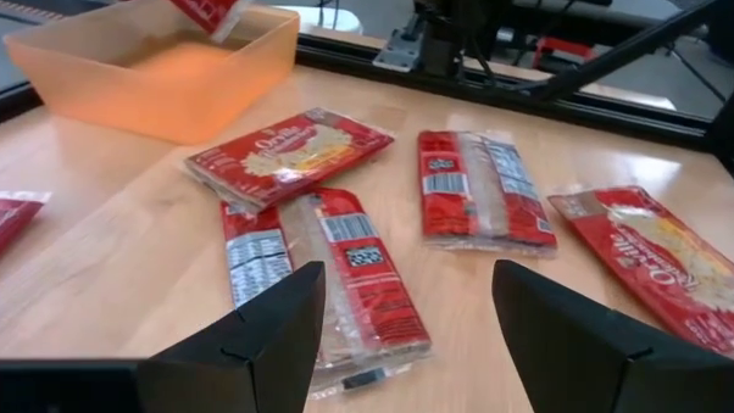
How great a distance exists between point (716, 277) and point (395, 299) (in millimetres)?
244

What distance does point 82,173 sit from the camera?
32.7 cm

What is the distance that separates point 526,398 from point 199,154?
0.306 meters

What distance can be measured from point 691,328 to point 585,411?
0.254 meters

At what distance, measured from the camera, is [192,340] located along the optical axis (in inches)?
2.57

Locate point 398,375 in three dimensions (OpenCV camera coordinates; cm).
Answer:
(1.8, 9.5, 21.9)

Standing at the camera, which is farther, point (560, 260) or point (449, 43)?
point (449, 43)

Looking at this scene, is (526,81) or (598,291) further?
(526,81)

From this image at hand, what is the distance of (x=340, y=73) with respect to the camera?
1.771ft

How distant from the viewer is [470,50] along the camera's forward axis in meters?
0.508

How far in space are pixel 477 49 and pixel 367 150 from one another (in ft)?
0.794

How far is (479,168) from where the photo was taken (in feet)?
1.190

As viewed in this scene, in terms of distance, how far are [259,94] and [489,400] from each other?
1.256 ft

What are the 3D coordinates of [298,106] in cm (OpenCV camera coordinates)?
(-7.8, -11.4, 45.5)

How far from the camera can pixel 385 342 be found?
228mm

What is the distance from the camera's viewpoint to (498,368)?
228mm

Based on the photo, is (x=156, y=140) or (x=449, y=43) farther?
(x=449, y=43)

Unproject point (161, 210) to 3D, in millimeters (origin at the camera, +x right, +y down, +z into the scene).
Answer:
(-157, 3, 303)

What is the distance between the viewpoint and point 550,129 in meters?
0.479

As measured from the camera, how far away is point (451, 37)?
49.7 cm

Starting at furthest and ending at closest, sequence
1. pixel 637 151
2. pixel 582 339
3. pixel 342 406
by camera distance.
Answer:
pixel 637 151, pixel 342 406, pixel 582 339

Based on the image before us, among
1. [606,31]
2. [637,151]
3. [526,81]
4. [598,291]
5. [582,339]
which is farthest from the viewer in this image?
[606,31]

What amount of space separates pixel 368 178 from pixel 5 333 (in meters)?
0.264
